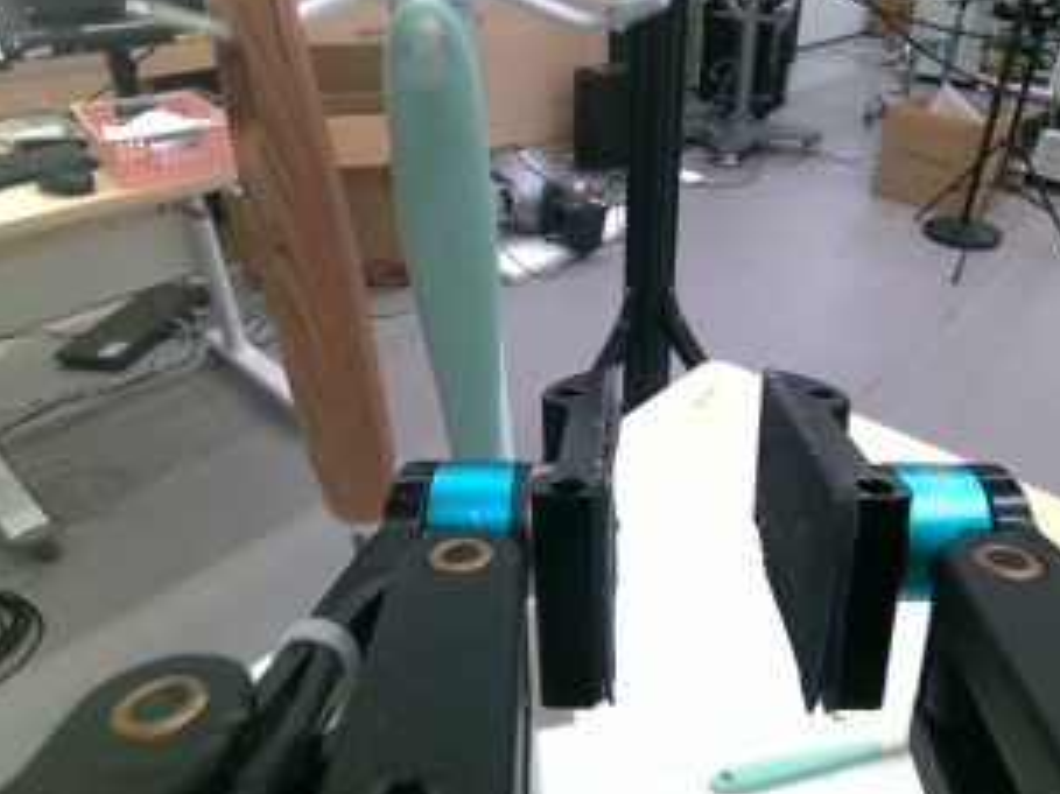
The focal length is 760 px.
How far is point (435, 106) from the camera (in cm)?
12.7
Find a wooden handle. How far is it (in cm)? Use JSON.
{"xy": [267, 78], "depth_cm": 12.4}
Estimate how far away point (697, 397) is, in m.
0.788
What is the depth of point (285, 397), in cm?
176.3
